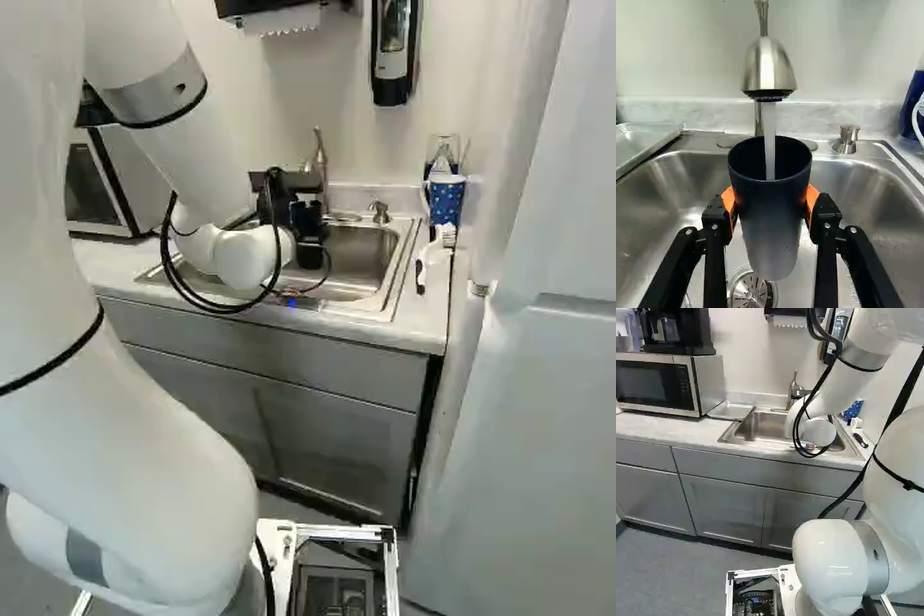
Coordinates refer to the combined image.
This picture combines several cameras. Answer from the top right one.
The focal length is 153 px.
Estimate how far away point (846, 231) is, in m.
0.12
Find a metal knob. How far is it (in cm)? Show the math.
Location: (847, 139)
Opposite edges: (843, 153), (847, 124)
Size in the image = √((847 - 843)² + (153 - 124)²) = 29 px
Physical size ≈ 6.6 cm
Depth = focal length · physical size / size in the image = 153 · 6.6 / 29 = 34.8 cm
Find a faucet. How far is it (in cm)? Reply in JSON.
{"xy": [769, 67], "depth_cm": 11.9}
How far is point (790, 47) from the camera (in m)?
0.36
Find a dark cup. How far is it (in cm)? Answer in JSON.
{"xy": [770, 224], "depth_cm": 12.1}
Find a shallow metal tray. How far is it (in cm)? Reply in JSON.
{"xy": [619, 157], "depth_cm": 35.9}
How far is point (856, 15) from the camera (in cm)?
31.3
